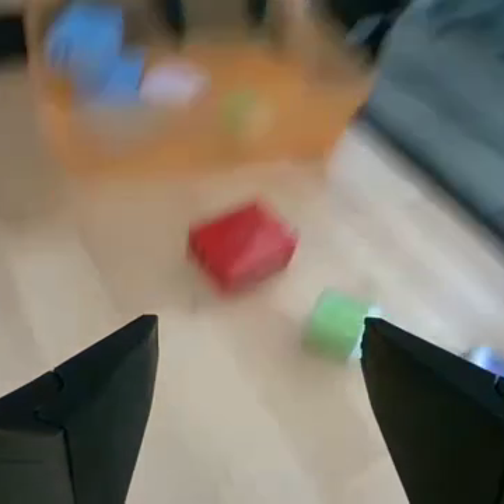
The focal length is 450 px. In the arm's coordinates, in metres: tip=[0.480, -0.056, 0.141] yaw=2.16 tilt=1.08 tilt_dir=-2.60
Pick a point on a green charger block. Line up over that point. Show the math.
Green charger block: pixel (333, 331)
Spot straight below the gripper: (207, 497)
Offset right in the image ≈ 0.068 m
Offset up in the image ≈ 0.080 m
Image right, in the arm's axes = (cos(yaw), sin(yaw)) = (cos(2.16), sin(2.16)) = (-0.556, 0.831)
Image up, in the arm's axes = (-sin(yaw), cos(yaw)) = (-0.831, -0.556)
Move = offset right * image right + offset up * image up = 0.068 * (-0.556, 0.831) + 0.080 * (-0.831, -0.556) = (-0.104, 0.012) m
Goal = tip + move = (0.480, -0.056) + (-0.104, 0.012) = (0.376, -0.044) m
Distance to move = sqrt((-0.104)^2 + 0.012^2) = 0.105 m
Lined up already (within 0.02 m)? 0.105 >= 0.02, so no
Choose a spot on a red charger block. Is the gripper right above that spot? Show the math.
Red charger block: pixel (244, 244)
Spot straight below the gripper: (207, 497)
Offset right in the image ≈ 0.019 m
Offset up in the image ≈ 0.139 m
Image right, in the arm's axes = (cos(yaw), sin(yaw)) = (cos(2.16), sin(2.16)) = (-0.556, 0.831)
Image up, in the arm's axes = (-sin(yaw), cos(yaw)) = (-0.831, -0.556)
Move = offset right * image right + offset up * image up = 0.019 * (-0.556, 0.831) + 0.139 * (-0.831, -0.556) = (-0.126, -0.061) m
Goal = tip + move = (0.480, -0.056) + (-0.126, -0.061) = (0.354, -0.117) m
Distance to move = sqrt((-0.126)^2 + (-0.061)^2) = 0.140 m
Lined up (within 0.02 m)? 0.140 >= 0.02, so no
